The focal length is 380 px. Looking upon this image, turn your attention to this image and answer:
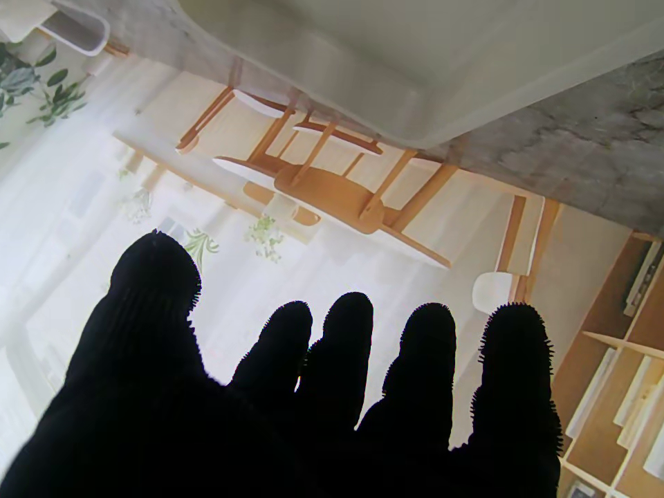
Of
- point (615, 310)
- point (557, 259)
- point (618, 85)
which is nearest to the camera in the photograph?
point (618, 85)

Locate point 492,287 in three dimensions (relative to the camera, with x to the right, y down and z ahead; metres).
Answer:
(0.163, 0.039, 0.399)

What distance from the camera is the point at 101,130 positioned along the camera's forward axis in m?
0.718

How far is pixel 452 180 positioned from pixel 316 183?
0.173 metres

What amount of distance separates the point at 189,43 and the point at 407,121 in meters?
0.383

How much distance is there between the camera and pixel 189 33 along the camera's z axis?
1.583ft

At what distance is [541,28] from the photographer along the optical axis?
0.197 m

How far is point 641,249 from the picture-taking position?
1.245ft

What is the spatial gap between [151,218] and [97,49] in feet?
1.684

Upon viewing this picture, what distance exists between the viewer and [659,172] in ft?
0.887

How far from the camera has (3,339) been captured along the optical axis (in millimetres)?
595

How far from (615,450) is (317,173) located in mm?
423

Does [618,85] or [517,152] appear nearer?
[618,85]

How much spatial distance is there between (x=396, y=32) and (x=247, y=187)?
0.348 metres

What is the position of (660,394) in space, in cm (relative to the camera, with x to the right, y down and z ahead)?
(26.9, 12.0, 32.3)

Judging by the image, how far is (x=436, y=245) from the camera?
43.4 centimetres

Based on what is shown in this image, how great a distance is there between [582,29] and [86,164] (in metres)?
0.787

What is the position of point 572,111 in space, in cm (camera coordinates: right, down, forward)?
(15.3, -8.8, 25.2)

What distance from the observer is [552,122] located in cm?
27.6

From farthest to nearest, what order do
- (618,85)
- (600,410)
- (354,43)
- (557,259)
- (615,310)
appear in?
(557,259) → (615,310) → (600,410) → (354,43) → (618,85)

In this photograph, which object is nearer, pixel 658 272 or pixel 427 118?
pixel 427 118

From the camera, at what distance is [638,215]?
352 millimetres
